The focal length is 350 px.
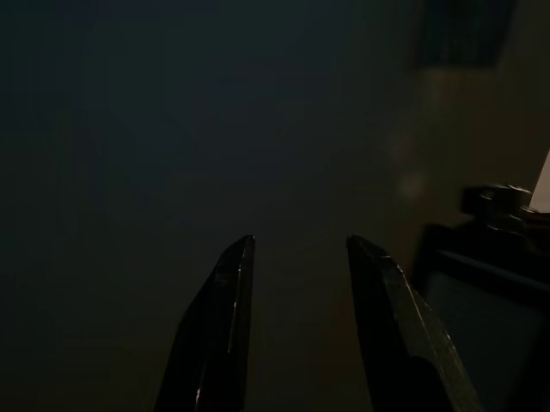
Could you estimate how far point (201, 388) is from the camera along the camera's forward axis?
0.198 feet

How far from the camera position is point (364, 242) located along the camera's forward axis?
0.100m

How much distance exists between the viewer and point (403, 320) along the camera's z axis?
71mm

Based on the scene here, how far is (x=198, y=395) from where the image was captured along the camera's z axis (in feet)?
0.195

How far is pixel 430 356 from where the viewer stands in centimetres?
6.5

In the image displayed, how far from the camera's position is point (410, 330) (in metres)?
0.069

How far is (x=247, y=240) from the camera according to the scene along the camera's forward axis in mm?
106
